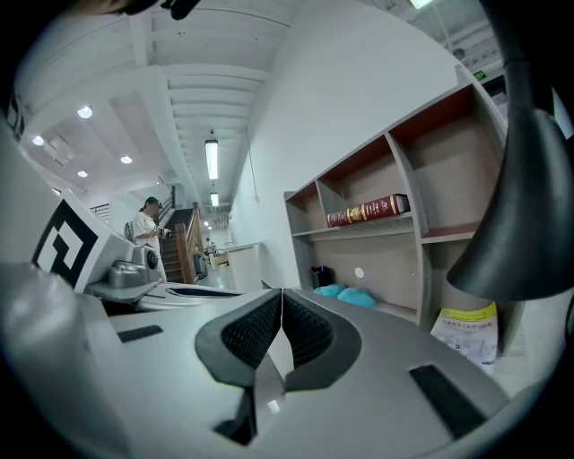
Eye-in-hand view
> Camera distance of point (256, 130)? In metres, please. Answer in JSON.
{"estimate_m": 1.478}
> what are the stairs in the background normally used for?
Going up or down between floors
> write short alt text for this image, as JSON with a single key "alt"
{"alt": "Fisheye view past a gripper toward a desk shelf with a thick red book, with a person standing near a staircase in the background"}
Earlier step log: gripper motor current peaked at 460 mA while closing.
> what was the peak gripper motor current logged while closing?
460 mA
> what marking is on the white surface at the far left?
A black and white square marker pattern
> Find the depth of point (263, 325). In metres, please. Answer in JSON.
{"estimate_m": 0.081}
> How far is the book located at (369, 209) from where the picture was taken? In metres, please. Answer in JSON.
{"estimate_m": 0.303}
